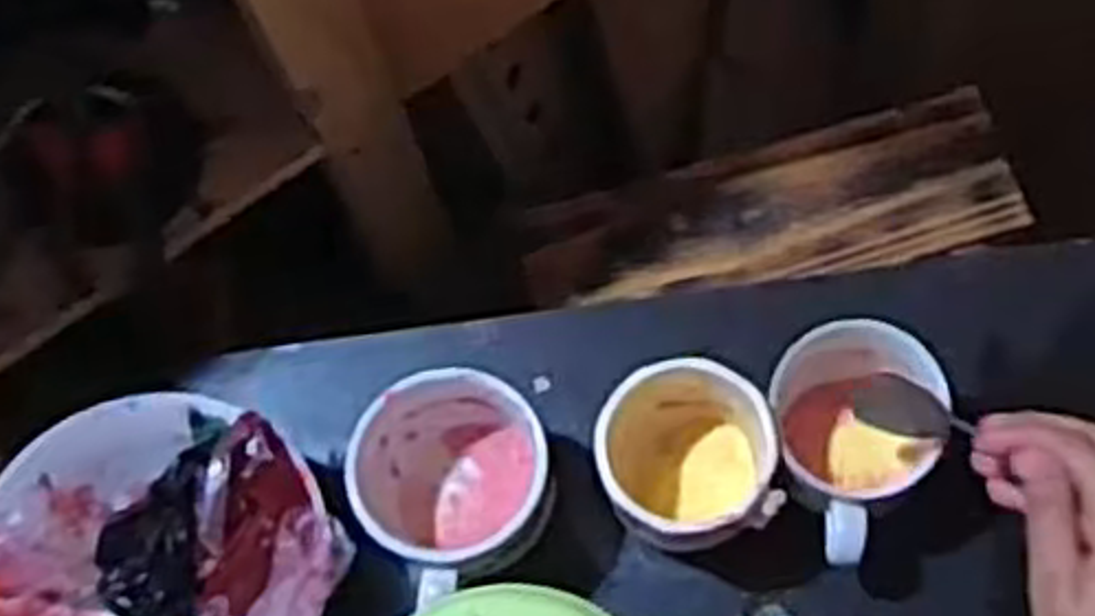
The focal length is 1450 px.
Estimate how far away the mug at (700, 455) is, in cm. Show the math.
Edges: (688, 357), (688, 552)
Physical span ≈ 8.9 cm
Apparent span = 552 - 357 = 195 px
Distance from the camera = focal length · physical span / apparent span = 1450 · 8.9 / 195 = 66.2 cm
